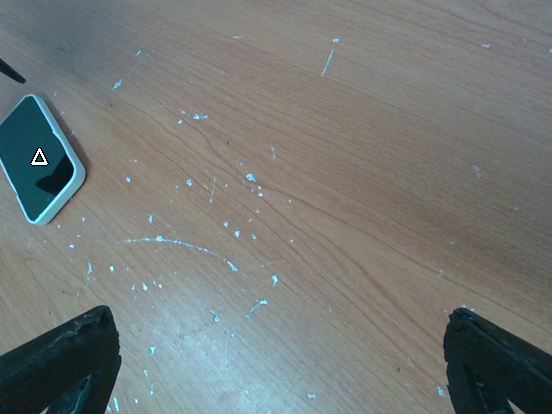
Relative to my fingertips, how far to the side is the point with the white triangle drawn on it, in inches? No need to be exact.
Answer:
Should be 10 inches to the left.
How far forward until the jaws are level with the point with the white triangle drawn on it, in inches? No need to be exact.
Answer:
Still 10 inches.
